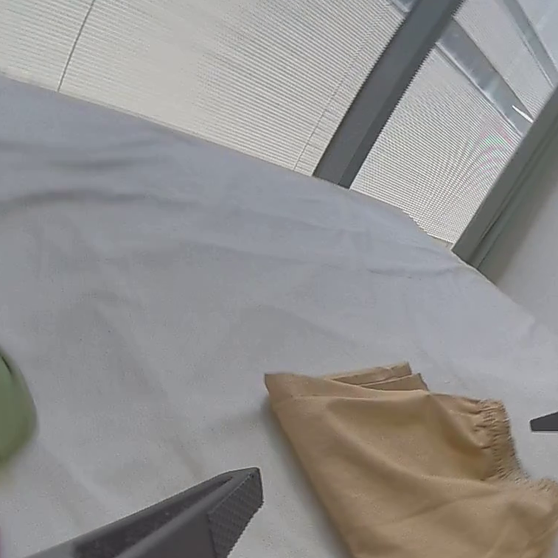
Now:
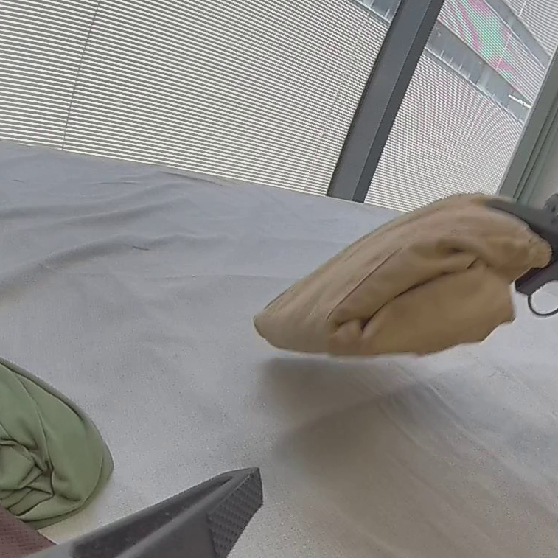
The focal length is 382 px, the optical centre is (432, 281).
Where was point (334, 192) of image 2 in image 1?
[321, 172]
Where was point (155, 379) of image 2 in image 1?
[97, 341]
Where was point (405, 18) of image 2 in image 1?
[421, 12]
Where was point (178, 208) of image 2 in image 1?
[157, 165]
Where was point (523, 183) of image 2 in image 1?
[512, 194]
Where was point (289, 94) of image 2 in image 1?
[292, 67]
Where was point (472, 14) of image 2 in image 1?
[490, 19]
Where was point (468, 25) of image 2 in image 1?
[484, 29]
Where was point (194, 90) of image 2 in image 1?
[197, 47]
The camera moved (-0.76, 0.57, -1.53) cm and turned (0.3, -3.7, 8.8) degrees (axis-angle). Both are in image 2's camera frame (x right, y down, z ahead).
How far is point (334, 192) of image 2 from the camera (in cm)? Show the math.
Match in image 1: (321, 172)
Lens distortion: small
With the camera's turn undone = (321, 172) rotated by (-0.3, 3.7, -8.8) degrees = (333, 192)
Parallax in x = 333 - 334 = -1 px, too small to triangulate
Depth by eye: about 154.8 cm
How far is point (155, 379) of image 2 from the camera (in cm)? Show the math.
Match in image 1: (97, 341)
Lens distortion: too large to triangulate
Depth by eye: about 27.8 cm
